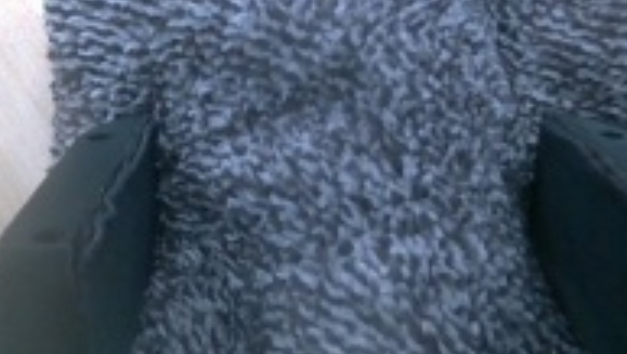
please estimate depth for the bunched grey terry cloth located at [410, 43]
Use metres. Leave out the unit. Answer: 0.095
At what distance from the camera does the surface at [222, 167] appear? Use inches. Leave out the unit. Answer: 3.6
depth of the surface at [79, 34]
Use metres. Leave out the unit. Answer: 0.098
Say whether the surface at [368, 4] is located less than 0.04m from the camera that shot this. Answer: No.
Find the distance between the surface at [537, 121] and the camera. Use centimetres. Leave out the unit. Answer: 9.6
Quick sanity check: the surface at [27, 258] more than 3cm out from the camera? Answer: Yes.
